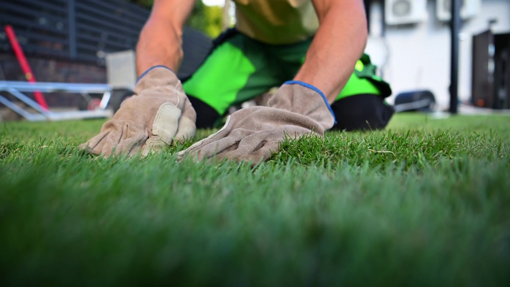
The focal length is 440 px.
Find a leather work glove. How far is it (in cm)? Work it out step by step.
Location: (267, 125)
Opposite edges: (179, 160), (326, 101)
Size in the image = √((326 - 179)² + (160 - 101)²) = 158 px
Actual size ≈ 23.6 cm
Depth = focal length · actual size / size in the image = 440 · 23.6 / 158 = 65.7 cm
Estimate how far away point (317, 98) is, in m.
0.708
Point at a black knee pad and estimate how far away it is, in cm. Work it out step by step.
Location: (361, 113)
Opposite edges: (334, 114), (394, 111)
Size in the image = √((394 - 334)² + (114 - 111)²) = 60 px
Actual size ≈ 13.4 cm
Depth = focal length · actual size / size in the image = 440 · 13.4 / 60 = 98.3 cm
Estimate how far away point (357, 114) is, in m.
0.983
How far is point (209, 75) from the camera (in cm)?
112.2
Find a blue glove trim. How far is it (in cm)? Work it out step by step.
Location: (315, 90)
Opposite edges: (287, 81), (336, 118)
Size in the image = √((336 - 287)² + (118 - 81)²) = 61 px
Actual size ≈ 9.9 cm
Depth = focal length · actual size / size in the image = 440 · 9.9 / 61 = 71.4 cm
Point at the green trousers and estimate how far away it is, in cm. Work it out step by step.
Location: (262, 72)
Opposite edges: (186, 79), (388, 84)
Size in the image = √((388 - 186)² + (84 - 79)²) = 202 px
Actual size ≈ 51.9 cm
Depth = focal length · actual size / size in the image = 440 · 51.9 / 202 = 113.0 cm
